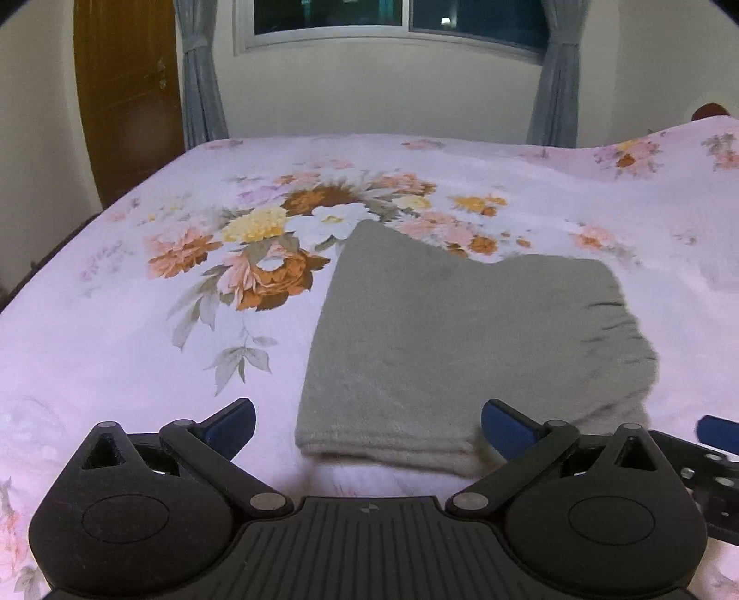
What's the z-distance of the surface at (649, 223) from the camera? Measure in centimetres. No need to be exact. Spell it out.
Fifty-one centimetres
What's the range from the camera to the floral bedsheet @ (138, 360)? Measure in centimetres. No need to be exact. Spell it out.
Twenty-nine centimetres
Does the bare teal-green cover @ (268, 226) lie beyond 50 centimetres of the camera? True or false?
Bare teal-green cover not found
